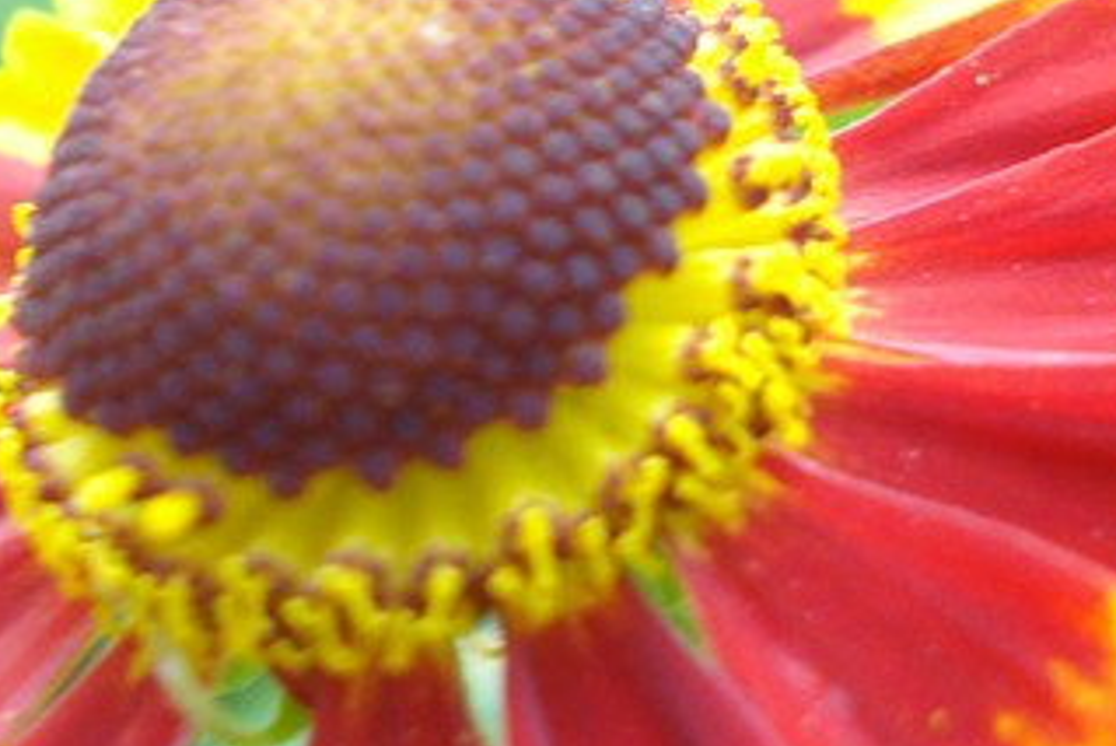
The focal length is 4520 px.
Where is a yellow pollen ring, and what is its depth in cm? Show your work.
Pixel: (505, 481)
Edge pixels: (106, 628), (841, 264)
Span in pixels = √((841 − 106)² + (628 − 264)²) = 820 px
Actual span ≈ 2.1 cm
Distance from the camera = focal length × actual span / span in pixels = 4520 × 2.1 / 820 = 11.6 cm
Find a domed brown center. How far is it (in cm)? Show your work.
Pixel: (362, 190)
Edge pixels: (19, 358), (697, 29)
Span in pixels = √((697 − 19)² + (358 − 29)²) = 754 px
Actual span ≈ 1.9 cm
Distance from the camera = focal length × actual span / span in pixels = 4520 × 1.9 / 754 = 11.4 cm
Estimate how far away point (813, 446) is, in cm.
11.8
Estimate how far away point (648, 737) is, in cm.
11.2
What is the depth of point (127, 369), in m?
0.11
